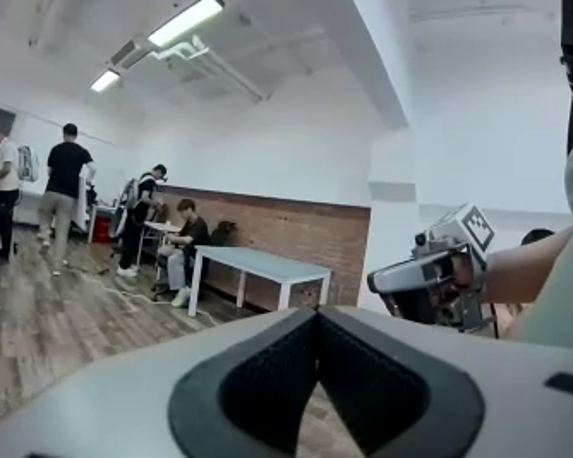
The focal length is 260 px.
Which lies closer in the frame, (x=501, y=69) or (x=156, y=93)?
(x=501, y=69)

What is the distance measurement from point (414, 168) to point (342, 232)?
99.7cm

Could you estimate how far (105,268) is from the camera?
338.4cm

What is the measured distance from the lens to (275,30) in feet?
7.690

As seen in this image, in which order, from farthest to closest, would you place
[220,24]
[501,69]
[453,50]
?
[220,24] > [453,50] > [501,69]

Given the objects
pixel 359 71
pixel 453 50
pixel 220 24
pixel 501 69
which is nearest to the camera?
pixel 359 71

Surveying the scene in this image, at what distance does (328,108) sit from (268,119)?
873 millimetres

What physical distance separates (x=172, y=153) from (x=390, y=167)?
12.589 feet

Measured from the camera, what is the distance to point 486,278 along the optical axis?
0.910ft

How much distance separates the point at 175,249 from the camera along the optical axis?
305.0cm

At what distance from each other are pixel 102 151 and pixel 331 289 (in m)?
5.164

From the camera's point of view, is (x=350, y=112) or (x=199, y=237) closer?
(x=350, y=112)

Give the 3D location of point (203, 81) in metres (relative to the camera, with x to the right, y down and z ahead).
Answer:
(-1.359, -2.263, 3.572)

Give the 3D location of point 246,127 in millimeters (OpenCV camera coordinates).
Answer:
(-578, -1382, 3384)

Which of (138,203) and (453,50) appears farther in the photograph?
(138,203)

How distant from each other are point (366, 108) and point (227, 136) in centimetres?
206.8

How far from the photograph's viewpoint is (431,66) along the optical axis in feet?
6.413

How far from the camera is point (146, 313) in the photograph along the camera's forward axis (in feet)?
8.131

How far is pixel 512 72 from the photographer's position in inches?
60.28

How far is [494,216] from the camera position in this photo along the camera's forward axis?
171.7 cm

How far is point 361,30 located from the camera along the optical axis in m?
0.993

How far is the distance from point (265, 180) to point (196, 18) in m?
1.944

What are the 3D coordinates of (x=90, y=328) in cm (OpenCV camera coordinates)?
(-158.6, 86.1, 185.9)
